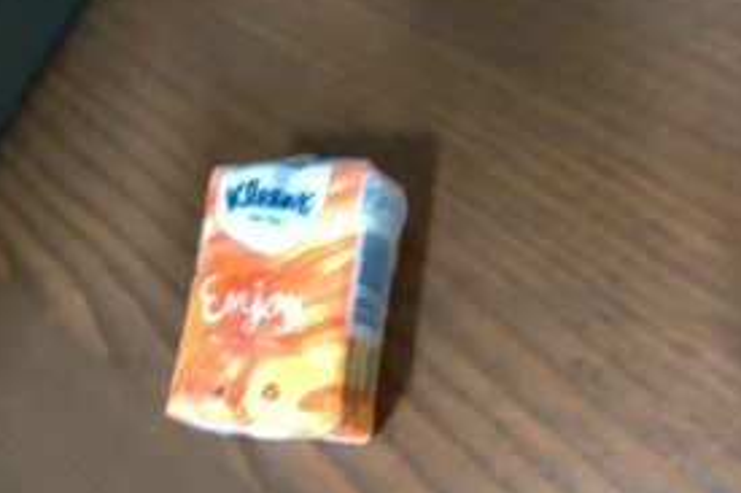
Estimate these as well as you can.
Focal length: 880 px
- Length of the small orange packet, in inches? Round it.
- Around 3 inches.
- 3 inches wide hole, the small orange packet pass or not
Return a boolean.
- True
